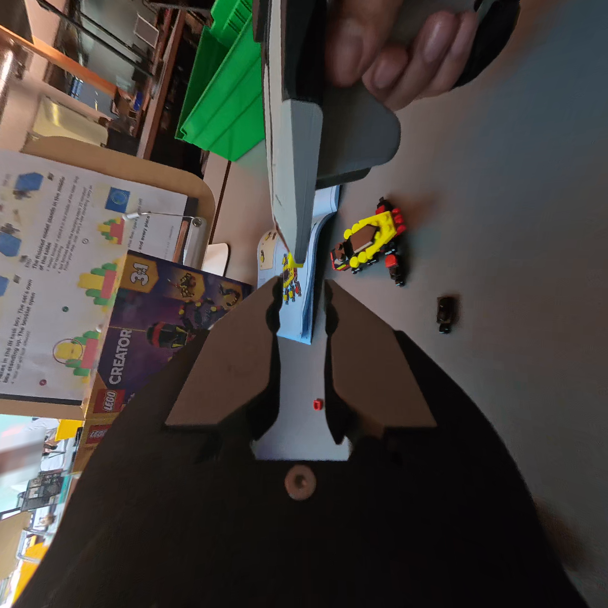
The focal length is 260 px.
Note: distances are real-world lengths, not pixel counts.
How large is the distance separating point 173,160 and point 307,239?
7.195 ft

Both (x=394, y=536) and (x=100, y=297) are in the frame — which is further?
(x=100, y=297)

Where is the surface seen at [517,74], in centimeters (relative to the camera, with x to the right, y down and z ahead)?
(12.6, -13.5, 15.0)

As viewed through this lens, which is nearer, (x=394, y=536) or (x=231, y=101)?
(x=394, y=536)

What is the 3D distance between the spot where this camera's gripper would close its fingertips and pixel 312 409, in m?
0.123

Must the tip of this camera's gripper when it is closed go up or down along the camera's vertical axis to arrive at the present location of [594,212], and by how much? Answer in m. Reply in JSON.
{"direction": "up", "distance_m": 0.026}

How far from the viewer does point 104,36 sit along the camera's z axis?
4.276 meters

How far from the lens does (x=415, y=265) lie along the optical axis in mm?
174

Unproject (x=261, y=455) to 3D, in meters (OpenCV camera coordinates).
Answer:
(-0.043, 0.150, 0.253)

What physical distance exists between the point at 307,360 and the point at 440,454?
178 mm

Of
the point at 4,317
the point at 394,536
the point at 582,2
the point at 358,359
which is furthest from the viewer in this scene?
the point at 4,317

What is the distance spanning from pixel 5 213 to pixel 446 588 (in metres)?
0.487

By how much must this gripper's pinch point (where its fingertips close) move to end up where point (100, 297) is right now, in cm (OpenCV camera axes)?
(-25.4, 0.6, 16.6)

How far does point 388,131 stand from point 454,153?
0.276ft

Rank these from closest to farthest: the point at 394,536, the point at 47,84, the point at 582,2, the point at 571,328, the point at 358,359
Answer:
1. the point at 394,536
2. the point at 358,359
3. the point at 571,328
4. the point at 582,2
5. the point at 47,84

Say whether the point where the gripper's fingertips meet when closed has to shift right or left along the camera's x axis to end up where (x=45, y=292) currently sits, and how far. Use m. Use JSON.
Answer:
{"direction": "left", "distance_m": 0.309}

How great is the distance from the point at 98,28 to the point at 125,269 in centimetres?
675.8

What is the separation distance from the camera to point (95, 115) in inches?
196.70

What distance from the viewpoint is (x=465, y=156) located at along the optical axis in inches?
6.43

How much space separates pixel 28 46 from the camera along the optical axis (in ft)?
13.401

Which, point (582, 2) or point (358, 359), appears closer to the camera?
point (358, 359)

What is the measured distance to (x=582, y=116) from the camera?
0.408 ft

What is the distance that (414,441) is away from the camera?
61 millimetres

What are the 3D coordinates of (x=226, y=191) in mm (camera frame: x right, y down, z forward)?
(-150, -218, 493)

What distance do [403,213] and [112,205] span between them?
1.175ft

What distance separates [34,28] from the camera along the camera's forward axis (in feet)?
13.593

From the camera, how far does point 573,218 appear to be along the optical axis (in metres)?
0.119
